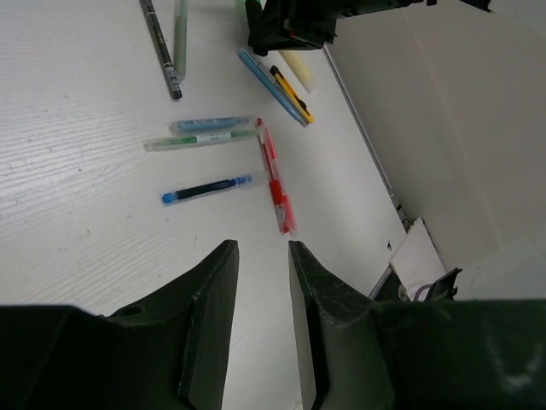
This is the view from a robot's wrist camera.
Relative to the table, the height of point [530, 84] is 25.0 centimeters.
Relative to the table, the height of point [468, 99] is 16.6 centimeters.
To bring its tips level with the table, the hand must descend 17.0 centimeters.
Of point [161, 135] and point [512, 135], point [161, 135] is lower.
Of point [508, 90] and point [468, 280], point [468, 280] is lower.
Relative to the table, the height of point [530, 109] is 23.8 centimeters.
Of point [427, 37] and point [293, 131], point [427, 37] is higher.
